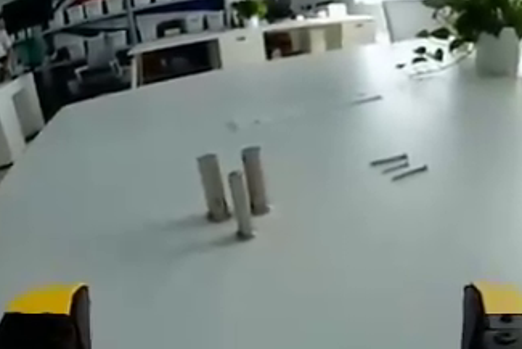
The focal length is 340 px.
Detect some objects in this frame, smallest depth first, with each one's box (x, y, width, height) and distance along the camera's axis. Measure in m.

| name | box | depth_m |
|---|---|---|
| beige cylinder | [228, 170, 26, 70] | 0.286 |
| beige cylinder | [241, 146, 29, 70] | 0.327 |
| beige cylinder | [198, 153, 33, 69] | 0.328 |
| white storage bin | [183, 13, 23, 21] | 4.993 |
| white storage bin | [204, 13, 21, 18] | 5.070 |

